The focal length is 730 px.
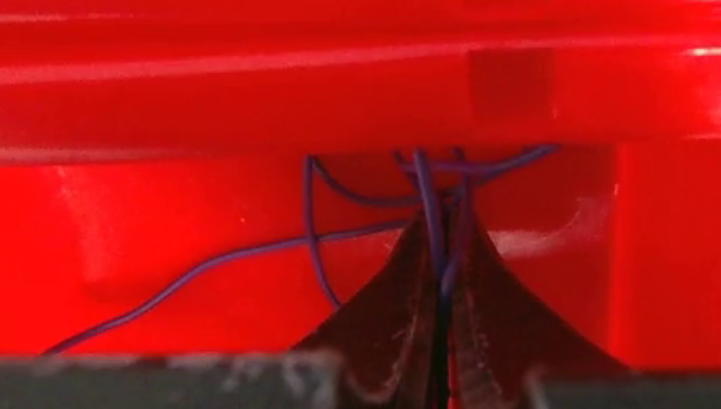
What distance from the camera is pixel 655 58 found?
58 millimetres

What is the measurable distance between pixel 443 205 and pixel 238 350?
0.068 metres

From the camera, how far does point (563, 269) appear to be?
0.516ft

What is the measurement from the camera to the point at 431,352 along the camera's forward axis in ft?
0.259

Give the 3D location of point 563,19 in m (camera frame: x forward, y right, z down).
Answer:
(0.059, 0.017, -0.016)

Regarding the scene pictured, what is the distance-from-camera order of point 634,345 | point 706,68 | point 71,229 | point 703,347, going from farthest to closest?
point 71,229 > point 634,345 > point 703,347 > point 706,68

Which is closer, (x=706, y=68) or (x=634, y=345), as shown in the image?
(x=706, y=68)

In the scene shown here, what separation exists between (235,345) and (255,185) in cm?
4.4

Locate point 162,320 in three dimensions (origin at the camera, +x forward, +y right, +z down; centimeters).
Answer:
(18.1, -4.5, 2.6)

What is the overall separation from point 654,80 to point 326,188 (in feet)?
0.342

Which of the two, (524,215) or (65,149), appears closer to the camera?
(65,149)

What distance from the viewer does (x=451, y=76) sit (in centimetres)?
6.2

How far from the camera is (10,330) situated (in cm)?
18.6

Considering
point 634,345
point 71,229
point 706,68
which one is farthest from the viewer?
point 71,229

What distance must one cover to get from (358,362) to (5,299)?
134mm

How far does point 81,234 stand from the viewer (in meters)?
0.173

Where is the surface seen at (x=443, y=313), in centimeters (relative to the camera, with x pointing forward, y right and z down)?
(9.6, 1.1, 1.4)

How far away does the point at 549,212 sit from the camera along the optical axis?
0.152 meters

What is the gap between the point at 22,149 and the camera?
7.3 centimetres

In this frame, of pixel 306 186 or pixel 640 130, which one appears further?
pixel 306 186

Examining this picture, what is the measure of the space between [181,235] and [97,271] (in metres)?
0.023

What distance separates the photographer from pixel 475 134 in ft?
0.212
